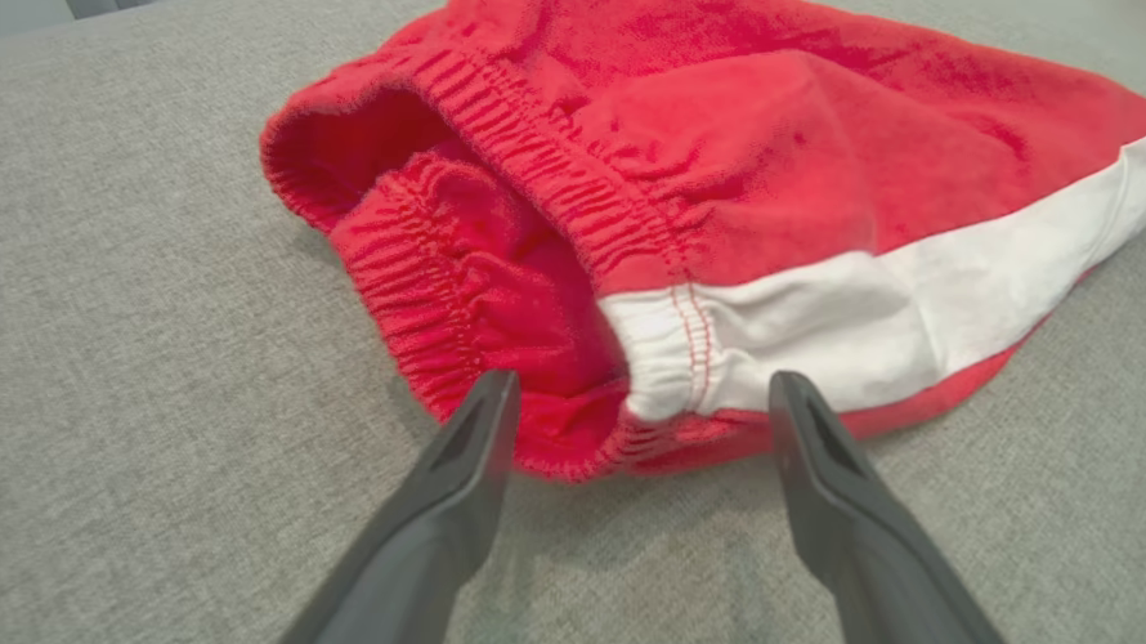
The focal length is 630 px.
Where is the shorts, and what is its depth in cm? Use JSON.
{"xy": [703, 146], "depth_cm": 12.3}
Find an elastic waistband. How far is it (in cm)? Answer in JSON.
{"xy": [520, 146], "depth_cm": 11.9}
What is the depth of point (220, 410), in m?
0.139
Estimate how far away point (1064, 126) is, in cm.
21.7
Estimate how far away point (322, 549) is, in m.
0.125
